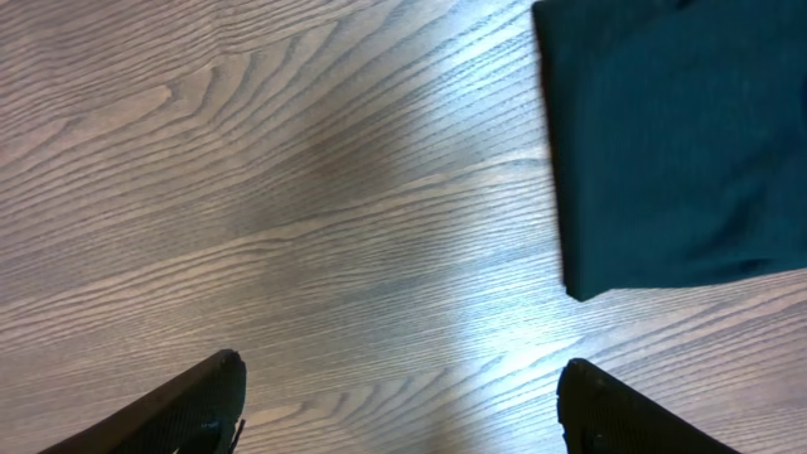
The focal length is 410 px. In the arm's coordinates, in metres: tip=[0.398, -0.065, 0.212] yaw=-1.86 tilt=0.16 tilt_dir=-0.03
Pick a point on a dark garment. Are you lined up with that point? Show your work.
Dark garment: at (676, 75)
Where the gripper would land: (417, 186)
Gap right in the image ≈ 0.172 m
Gap up in the image ≈ 0.079 m
Image right, in the arm's axes = (cos(yaw), sin(yaw)) = (cos(-1.86), sin(-1.86)) = (-0.285, -0.958)
Image up, in the arm's axes = (-sin(yaw), cos(yaw)) = (0.958, -0.285)
Move = gap right * image right + gap up * image up = 0.172 * (-0.285, -0.958) + 0.079 * (0.958, -0.285) = (0.027, -0.187) m
Target = tip + move = (0.398, -0.065) + (0.027, -0.187) = (0.425, -0.252) m
Distance to move = sqrt(0.027^2 + (-0.187)^2) = 0.189 m
Lined up (within 0.02 m)? 0.189 >= 0.02, so no
